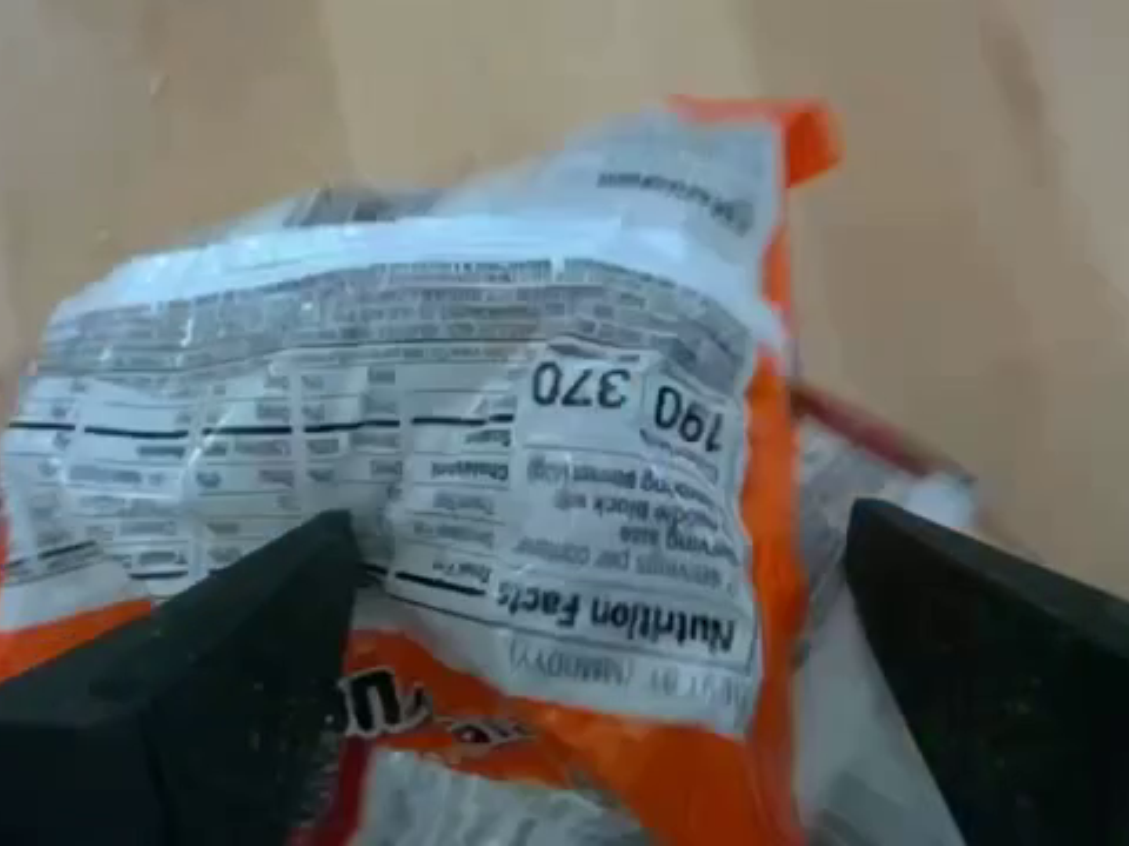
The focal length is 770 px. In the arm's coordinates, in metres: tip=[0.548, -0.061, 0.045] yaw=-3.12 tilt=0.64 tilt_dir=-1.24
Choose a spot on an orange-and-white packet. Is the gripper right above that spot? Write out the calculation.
Orange-and-white packet: at (457, 447)
Where the gripper would land: (596, 551)
Gap right in the image ≈ -0.015 m
Gap up in the image ≈ 0.011 m
Image right, in the arm's axes = (cos(yaw), sin(yaw)) = (cos(-3.12), sin(-3.12)) = (-1.000, -0.022)
Image up, in the arm's axes = (-sin(yaw), cos(yaw)) = (0.022, -1.000)
Move = gap right × image right + gap up × image up = -0.015 × (-1.000, -0.022) + 0.011 × (0.022, -1.000) = (0.015, -0.011) m
Target = tip + move = (0.548, -0.061) + (0.015, -0.011) = (0.563, -0.072) m
Length of the move = √(0.015² + (-0.011)²) = 0.019 m
Lined up (within 0.02 m)? 0.019 < 0.02, so yes
